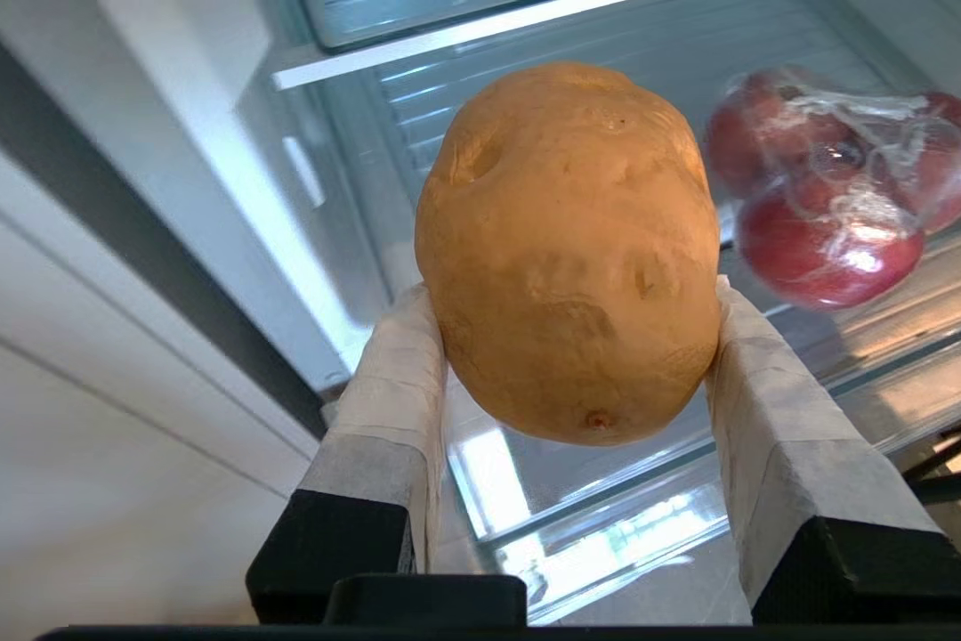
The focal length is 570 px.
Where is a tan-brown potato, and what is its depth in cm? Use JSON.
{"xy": [569, 249], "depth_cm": 9.3}
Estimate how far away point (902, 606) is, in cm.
6.0
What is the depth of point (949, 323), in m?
0.353
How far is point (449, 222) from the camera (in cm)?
10.1
